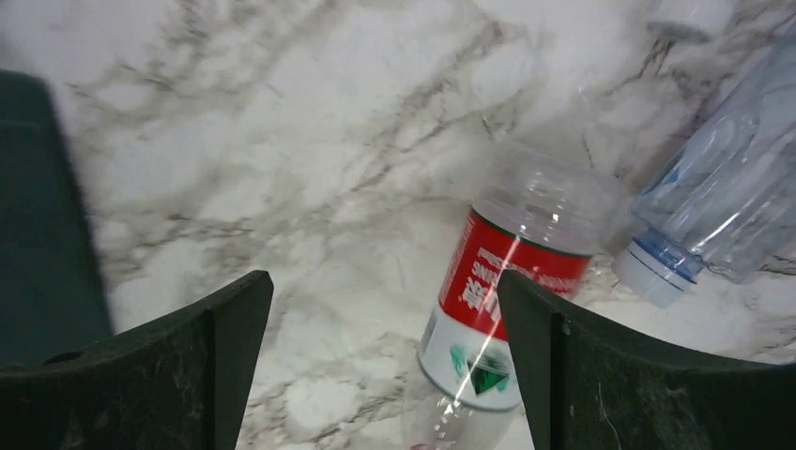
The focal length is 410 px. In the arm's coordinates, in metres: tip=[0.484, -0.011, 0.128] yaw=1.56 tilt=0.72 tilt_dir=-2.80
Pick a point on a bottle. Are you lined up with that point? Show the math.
Bottle: at (714, 210)
Spot straight below the gripper: (438, 223)
Offset right in the image ≈ 0.144 m
Offset up in the image ≈ 0.014 m
Image right, in the arm's axes = (cos(yaw), sin(yaw)) = (cos(1.56), sin(1.56)) = (0.011, 1.000)
Image up, in the arm's axes = (-sin(yaw), cos(yaw)) = (-1.000, 0.011)
Move = offset right * image right + offset up * image up = 0.144 * (0.011, 1.000) + 0.014 * (-1.000, 0.011) = (-0.012, 0.144) m
Goal = tip + move = (0.484, -0.011) + (-0.012, 0.144) = (0.472, 0.133) m
Distance to move = sqrt((-0.012)^2 + 0.144^2) = 0.144 m
Lined up (within 0.02 m)? 0.144 >= 0.02, so no
